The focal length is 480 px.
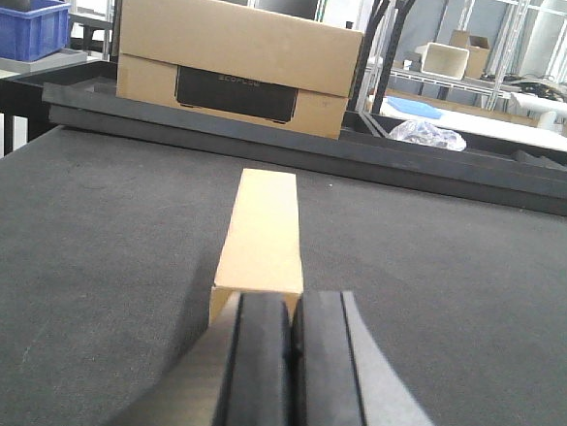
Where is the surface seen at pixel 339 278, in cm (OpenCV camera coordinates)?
(7.4, 8.6, 63.6)

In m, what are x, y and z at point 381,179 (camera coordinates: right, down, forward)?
(0.211, -0.073, 1.034)

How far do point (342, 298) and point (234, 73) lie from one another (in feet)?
2.961

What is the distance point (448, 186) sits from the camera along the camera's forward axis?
1.043 m

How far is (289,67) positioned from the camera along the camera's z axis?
96.0 centimetres

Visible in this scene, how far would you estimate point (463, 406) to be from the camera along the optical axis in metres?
0.465

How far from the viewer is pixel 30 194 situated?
0.682 m

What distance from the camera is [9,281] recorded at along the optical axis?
0.495 meters

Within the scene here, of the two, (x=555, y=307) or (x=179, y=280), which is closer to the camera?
(x=179, y=280)

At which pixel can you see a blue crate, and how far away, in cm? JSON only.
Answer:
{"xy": [22, 28], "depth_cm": 148.7}

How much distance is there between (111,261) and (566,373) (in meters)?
0.525

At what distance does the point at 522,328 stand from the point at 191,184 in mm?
537

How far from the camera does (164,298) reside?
519mm

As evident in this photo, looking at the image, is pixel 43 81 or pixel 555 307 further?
pixel 43 81

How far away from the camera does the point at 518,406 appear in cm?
48.1

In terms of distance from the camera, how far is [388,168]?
3.362 feet

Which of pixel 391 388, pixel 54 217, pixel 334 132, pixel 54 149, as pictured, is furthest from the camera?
pixel 334 132

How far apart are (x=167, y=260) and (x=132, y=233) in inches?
3.11
